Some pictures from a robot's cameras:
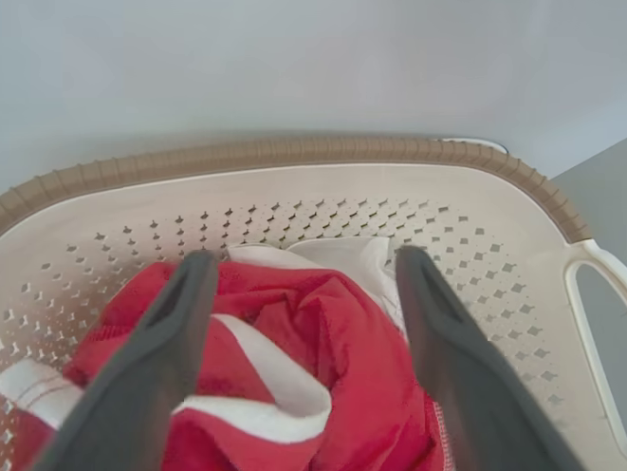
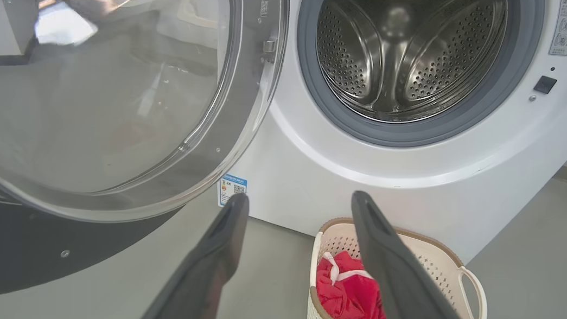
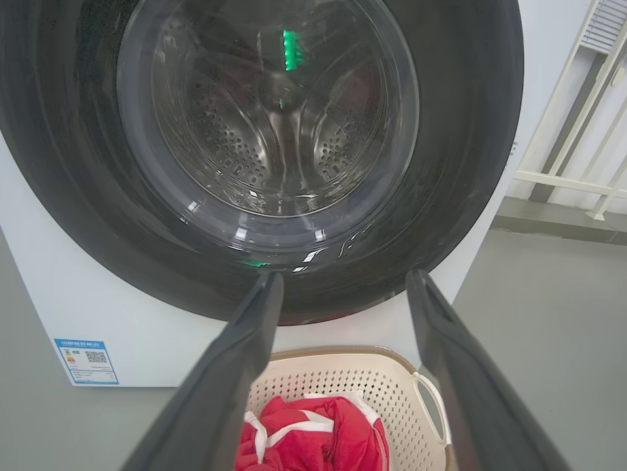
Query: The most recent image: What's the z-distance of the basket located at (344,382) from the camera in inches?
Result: about 21.4 inches
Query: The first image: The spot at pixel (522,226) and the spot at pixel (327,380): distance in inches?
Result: about 5.0 inches
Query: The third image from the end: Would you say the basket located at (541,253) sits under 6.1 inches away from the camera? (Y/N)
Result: N
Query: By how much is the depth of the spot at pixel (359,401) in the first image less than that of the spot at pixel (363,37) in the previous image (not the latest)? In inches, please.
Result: 15.7 inches
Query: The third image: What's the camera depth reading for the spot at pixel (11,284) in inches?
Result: about 28.9 inches
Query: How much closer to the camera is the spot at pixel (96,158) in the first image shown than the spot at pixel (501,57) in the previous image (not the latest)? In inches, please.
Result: 5.5 inches
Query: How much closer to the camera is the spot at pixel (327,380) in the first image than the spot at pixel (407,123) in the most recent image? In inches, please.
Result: 3.6 inches
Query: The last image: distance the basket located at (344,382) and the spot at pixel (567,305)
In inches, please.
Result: about 32.4 inches
